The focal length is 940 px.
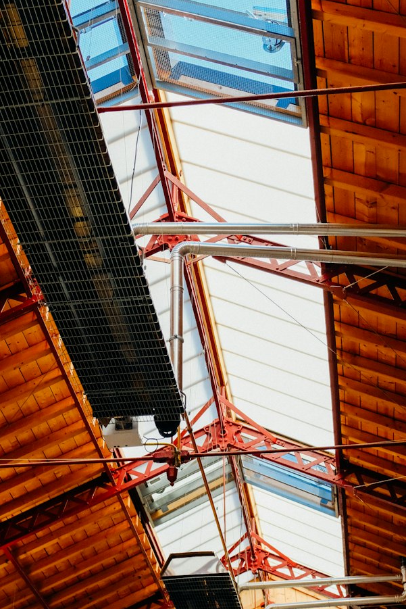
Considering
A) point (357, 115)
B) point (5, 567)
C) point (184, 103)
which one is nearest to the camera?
point (184, 103)

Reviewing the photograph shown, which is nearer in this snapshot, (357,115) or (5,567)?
(357,115)

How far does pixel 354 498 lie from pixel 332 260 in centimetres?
947

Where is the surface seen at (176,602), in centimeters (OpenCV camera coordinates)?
(-55, 597, 1944)

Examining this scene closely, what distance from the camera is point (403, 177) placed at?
43.8 feet

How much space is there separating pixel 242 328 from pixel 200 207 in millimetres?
3598

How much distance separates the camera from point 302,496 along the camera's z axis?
2456 cm

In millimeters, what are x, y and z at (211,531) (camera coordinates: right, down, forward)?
(211, 6495, 27685)

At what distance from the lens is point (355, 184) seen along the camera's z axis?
1363 cm

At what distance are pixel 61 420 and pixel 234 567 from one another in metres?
11.4

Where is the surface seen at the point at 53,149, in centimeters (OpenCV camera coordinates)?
(-158, -164, 984)

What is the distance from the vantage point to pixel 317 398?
20374 millimetres

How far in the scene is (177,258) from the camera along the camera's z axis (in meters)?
14.8

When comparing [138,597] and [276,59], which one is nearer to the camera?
[276,59]

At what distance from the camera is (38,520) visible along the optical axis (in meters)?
20.8

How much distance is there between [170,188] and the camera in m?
16.5

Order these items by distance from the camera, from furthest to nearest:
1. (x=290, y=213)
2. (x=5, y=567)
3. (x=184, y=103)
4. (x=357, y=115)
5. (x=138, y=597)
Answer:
(x=138, y=597)
(x=5, y=567)
(x=290, y=213)
(x=357, y=115)
(x=184, y=103)

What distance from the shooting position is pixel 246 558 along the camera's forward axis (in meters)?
28.0

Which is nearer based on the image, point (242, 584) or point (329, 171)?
point (329, 171)

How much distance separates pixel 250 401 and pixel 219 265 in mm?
5455

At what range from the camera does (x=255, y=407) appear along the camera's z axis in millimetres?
22678

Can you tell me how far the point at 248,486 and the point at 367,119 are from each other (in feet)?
50.4

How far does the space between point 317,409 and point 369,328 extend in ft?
15.8
